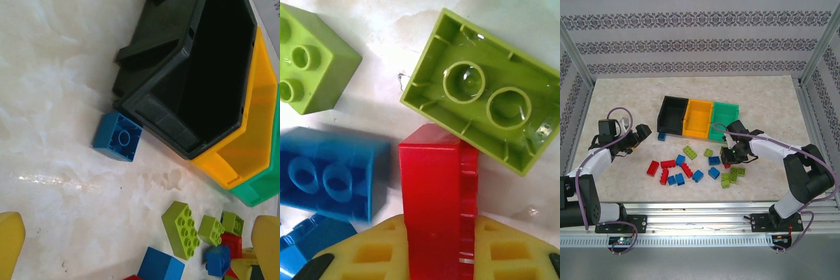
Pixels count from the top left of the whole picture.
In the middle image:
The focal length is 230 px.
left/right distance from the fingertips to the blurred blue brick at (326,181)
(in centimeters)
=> left by 4.7 centimeters
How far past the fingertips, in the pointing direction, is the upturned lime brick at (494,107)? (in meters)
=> 0.018 meters
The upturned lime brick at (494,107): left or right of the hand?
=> right
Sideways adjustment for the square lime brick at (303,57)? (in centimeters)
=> left by 5.2 centimeters
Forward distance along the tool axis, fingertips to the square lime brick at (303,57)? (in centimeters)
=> 2.7 centimeters
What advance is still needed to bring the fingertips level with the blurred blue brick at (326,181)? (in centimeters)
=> 1.3 centimeters
